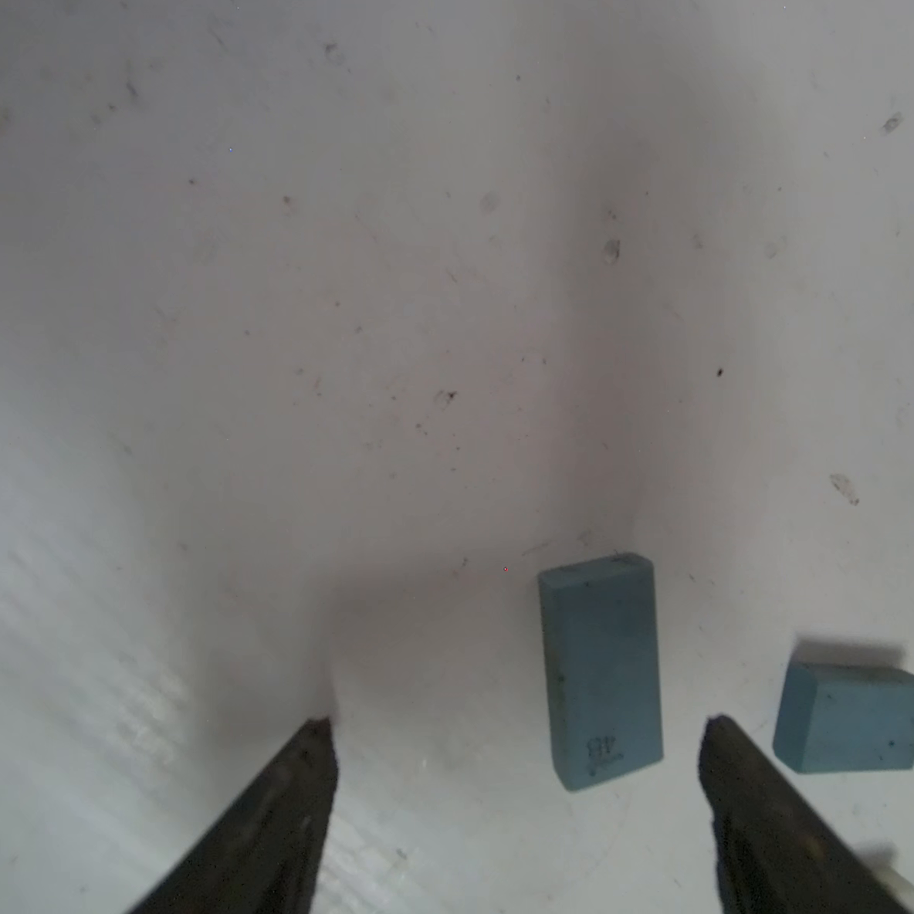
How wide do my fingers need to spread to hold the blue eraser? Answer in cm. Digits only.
2.6

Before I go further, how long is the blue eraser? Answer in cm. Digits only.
4.6

